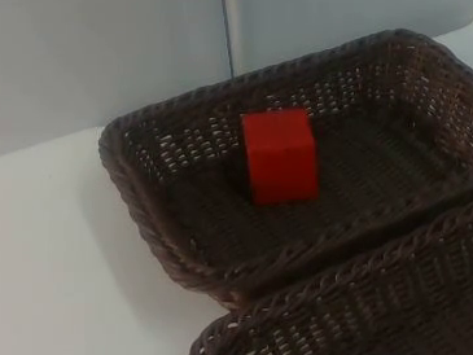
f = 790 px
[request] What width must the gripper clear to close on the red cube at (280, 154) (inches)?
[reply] 2.0 in
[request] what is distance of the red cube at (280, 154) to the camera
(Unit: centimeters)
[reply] 57.0 cm
